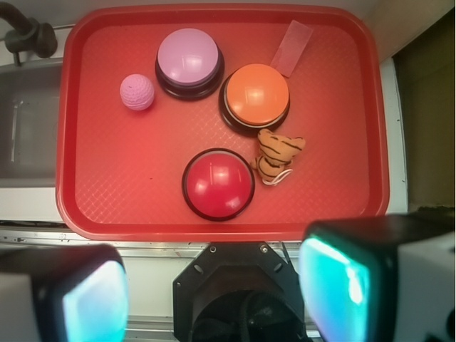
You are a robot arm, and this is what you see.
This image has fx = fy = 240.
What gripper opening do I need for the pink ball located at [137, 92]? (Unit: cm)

3.9 cm

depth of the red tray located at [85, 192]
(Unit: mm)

287 mm

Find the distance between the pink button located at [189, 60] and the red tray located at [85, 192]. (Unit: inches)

8.0 in

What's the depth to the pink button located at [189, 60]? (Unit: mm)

263 mm

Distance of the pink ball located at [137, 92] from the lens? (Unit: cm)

26.5 cm

